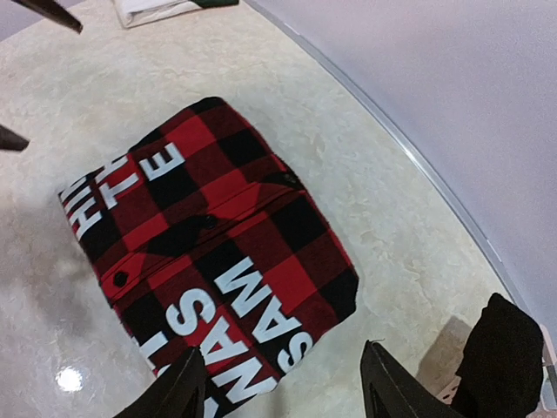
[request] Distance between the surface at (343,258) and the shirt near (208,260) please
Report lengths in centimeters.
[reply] Roughly 11.9cm in a straight line.
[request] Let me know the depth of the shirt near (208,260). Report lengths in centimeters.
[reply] It's 22.0cm away.
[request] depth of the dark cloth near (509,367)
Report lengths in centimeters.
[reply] Looks like 18.2cm.
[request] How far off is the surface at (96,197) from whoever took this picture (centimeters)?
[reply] That's 23.2cm.
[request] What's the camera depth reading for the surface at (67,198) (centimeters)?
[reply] 23.4cm.
